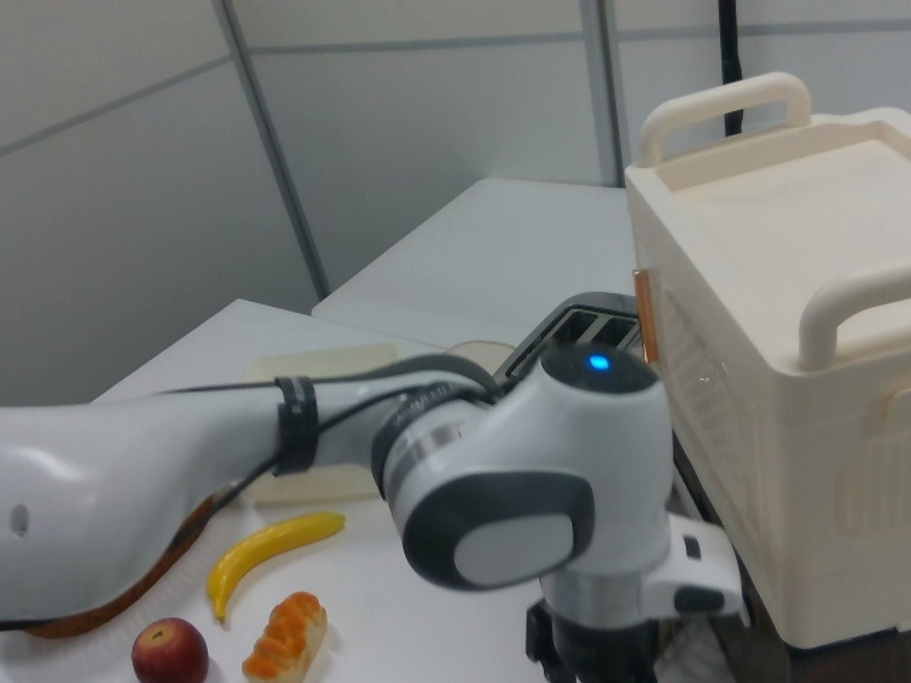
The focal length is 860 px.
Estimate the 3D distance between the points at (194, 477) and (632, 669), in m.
0.320
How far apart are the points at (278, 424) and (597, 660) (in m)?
0.265
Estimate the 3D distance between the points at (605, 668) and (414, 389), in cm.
22.9
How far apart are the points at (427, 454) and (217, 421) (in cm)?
12.8
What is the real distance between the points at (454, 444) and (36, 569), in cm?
22.4
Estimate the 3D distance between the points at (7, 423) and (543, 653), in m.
0.446
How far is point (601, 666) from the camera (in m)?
0.583
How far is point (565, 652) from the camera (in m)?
0.597
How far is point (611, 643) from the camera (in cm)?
57.2
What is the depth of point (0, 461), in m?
0.409
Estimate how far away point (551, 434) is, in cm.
48.8
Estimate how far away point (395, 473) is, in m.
0.521
